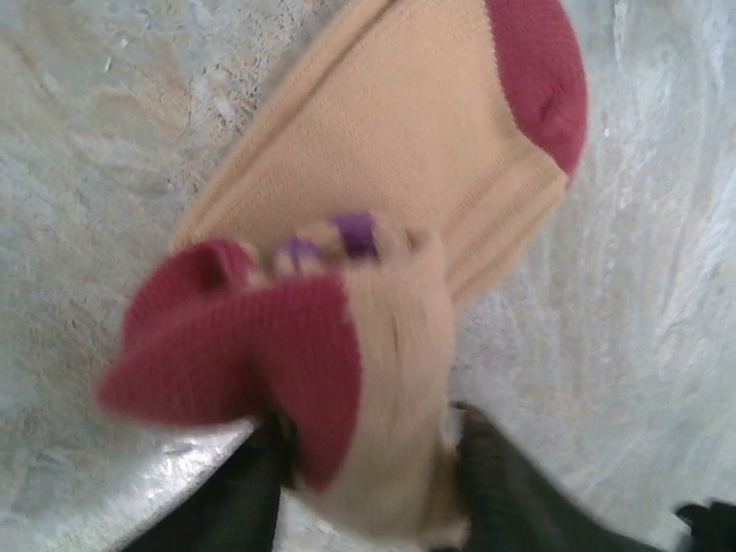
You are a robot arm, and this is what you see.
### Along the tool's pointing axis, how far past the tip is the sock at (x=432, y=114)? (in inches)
2.3 inches

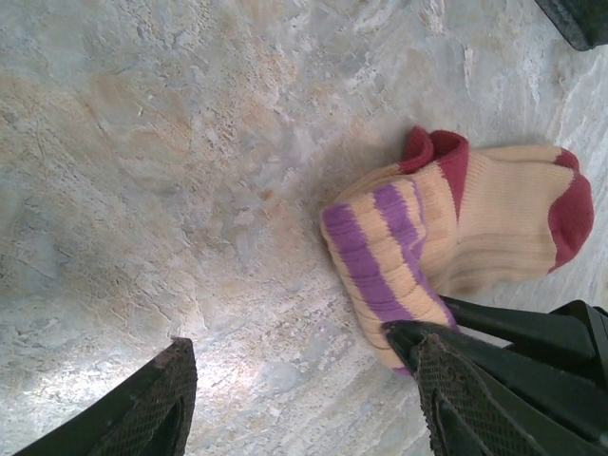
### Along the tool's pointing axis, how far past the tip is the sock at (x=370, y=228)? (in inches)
2.1 inches

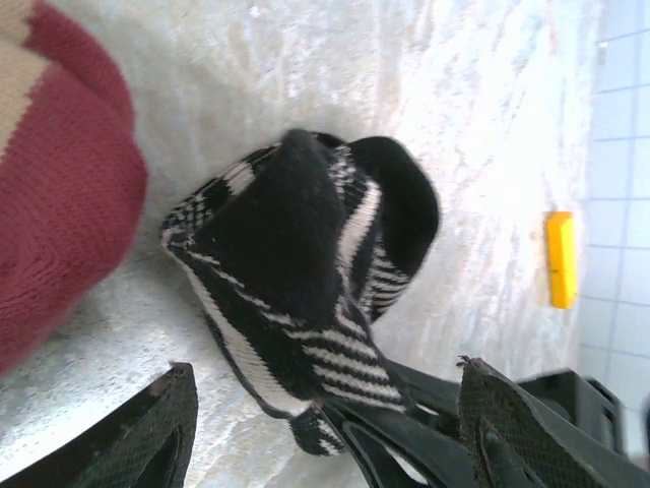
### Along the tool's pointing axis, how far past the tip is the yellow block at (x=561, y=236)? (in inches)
10.1 inches

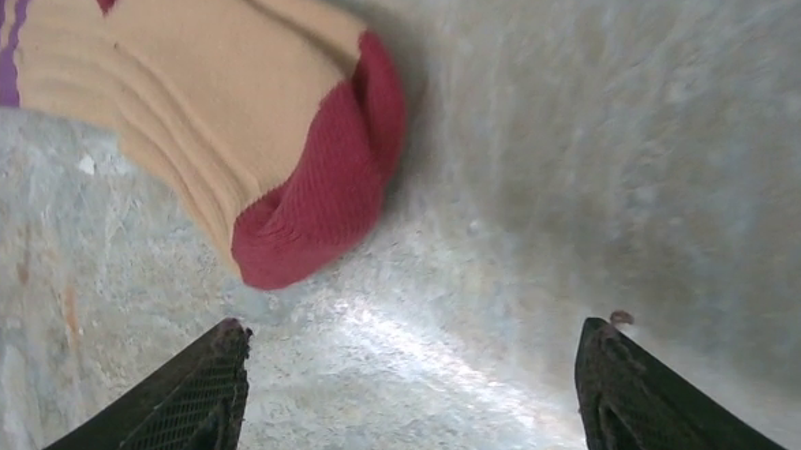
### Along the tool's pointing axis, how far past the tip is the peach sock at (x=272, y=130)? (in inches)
3.8 inches

